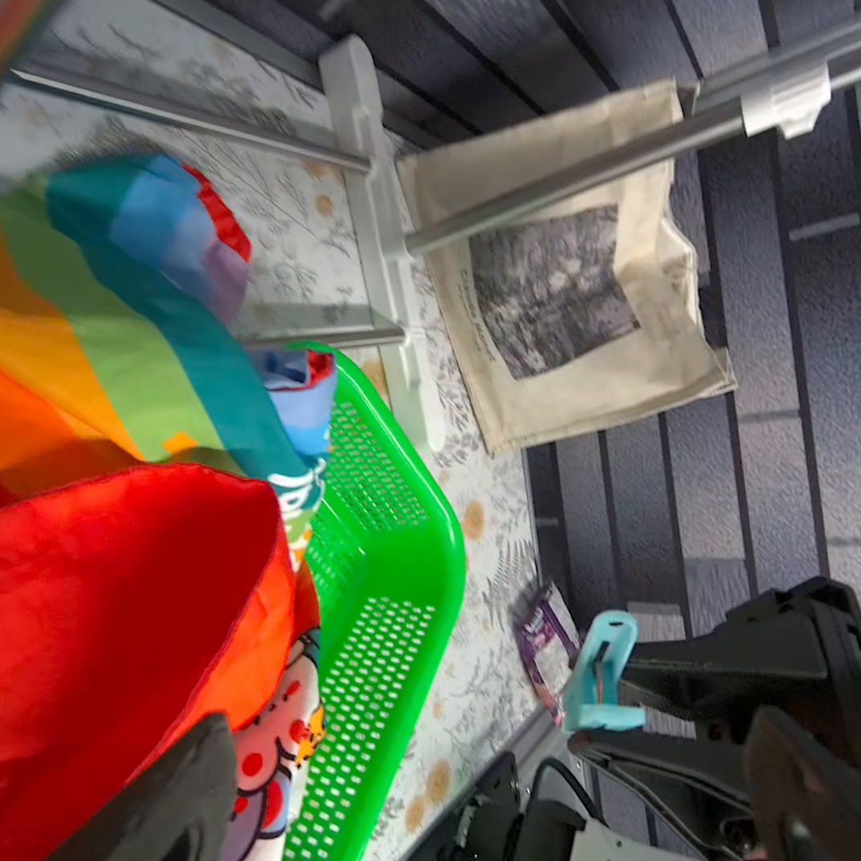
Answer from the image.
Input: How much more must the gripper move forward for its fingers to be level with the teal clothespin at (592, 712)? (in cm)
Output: 4.9 cm
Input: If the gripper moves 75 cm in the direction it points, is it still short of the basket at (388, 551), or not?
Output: No
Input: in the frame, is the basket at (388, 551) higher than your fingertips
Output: Yes
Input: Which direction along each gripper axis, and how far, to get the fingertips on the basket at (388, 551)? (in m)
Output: 0.089 m left / 0.238 m down / 0.339 m forward
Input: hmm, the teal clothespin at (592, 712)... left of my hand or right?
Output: Right
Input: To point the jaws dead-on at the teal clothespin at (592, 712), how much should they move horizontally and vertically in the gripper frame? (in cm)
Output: 3.3 cm right / 6.0 cm down
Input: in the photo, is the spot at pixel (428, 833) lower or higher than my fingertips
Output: Lower
